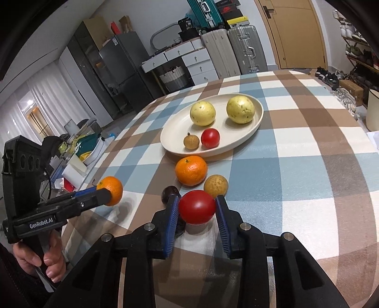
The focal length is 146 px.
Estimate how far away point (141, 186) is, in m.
0.238
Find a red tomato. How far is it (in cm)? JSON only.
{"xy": [197, 207], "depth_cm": 11.1}
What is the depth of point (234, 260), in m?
0.111
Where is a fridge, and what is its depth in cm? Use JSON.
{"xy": [123, 71], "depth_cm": 185.0}
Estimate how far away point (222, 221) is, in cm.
8.7
